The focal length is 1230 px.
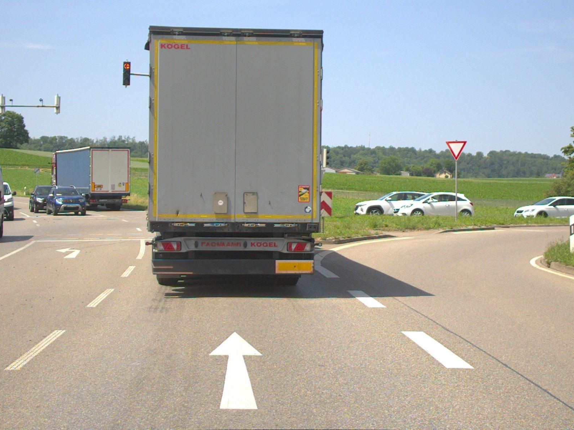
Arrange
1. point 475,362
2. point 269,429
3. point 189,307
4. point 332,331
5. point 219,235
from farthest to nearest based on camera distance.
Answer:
point 219,235
point 189,307
point 332,331
point 475,362
point 269,429

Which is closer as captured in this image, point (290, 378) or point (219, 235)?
point (290, 378)

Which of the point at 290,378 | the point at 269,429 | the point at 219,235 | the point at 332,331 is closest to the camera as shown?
the point at 269,429

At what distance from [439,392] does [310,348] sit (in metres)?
2.95

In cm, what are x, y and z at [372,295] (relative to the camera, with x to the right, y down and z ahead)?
(133, 124, 1912)

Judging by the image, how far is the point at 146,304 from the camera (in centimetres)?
1679

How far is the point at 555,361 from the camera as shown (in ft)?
38.6

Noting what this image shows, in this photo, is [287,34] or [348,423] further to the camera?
[287,34]

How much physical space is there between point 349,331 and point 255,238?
24.1 feet

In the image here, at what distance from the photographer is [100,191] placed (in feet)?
252

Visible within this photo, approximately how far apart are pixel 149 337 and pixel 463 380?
4.16 m

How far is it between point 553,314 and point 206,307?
4.68m

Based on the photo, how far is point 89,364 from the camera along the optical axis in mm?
11027

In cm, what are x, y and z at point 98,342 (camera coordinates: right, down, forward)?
(-194, 131, 1265)

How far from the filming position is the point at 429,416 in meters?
8.78

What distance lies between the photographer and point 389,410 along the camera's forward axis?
9059 millimetres

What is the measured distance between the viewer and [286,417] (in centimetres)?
860

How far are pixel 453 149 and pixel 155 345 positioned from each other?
35743 millimetres

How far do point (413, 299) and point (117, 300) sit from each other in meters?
4.44

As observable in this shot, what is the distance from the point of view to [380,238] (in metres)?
37.5

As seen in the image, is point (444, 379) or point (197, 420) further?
point (444, 379)

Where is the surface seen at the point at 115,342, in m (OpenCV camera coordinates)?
(-1.76, 1.30, 12.65)

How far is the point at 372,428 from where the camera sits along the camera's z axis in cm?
831
